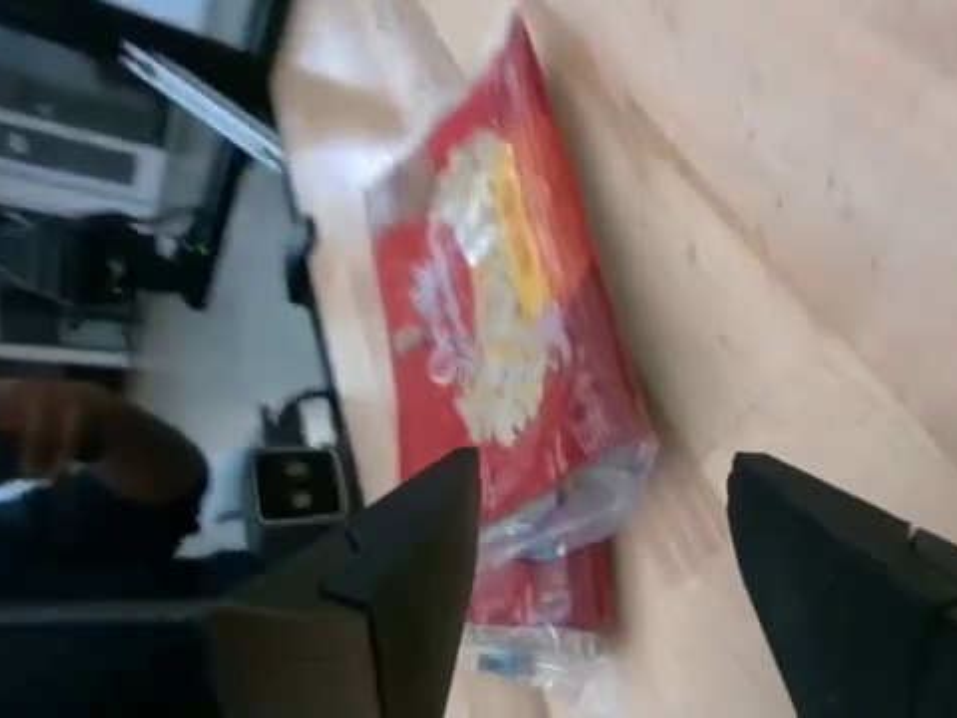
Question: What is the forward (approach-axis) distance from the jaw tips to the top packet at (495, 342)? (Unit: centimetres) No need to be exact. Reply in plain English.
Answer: 10 cm along the approach axis.

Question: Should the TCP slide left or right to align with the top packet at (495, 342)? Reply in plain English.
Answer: For the top packet at (495, 342), it's left.

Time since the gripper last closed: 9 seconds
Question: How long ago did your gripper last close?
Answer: 9 seconds ago

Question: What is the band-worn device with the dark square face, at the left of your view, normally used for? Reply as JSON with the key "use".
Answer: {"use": "telling the time"}

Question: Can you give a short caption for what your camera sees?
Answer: Shiny packets between gripper fingers

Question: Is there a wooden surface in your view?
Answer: Yes, there is.

